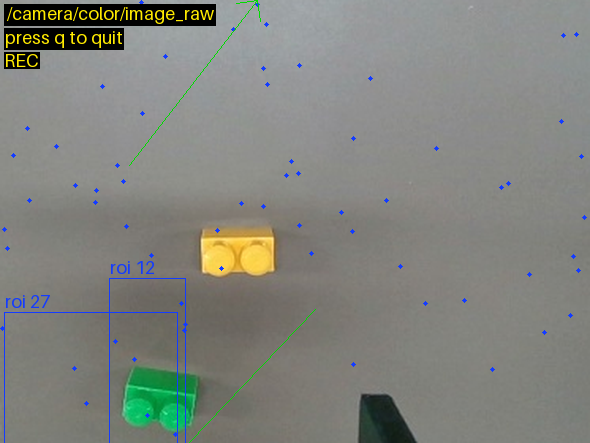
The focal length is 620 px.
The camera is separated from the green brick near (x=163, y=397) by 53cm.
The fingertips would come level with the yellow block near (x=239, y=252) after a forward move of 36cm.
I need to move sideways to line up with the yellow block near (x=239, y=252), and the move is 3cm right.
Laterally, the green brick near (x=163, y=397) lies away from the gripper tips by 4cm left.
